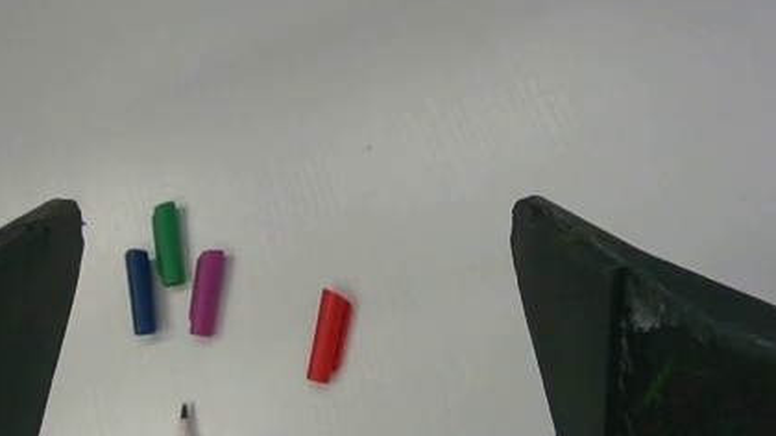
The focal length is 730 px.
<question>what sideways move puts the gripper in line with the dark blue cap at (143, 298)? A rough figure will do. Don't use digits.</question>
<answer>Left: eight centimetres</answer>
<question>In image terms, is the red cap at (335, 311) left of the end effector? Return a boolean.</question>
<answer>False</answer>
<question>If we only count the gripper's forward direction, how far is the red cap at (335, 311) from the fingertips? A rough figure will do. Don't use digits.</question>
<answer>Seven centimetres</answer>
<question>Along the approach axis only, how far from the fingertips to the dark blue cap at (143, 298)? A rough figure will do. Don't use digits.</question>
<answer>Eight centimetres</answer>
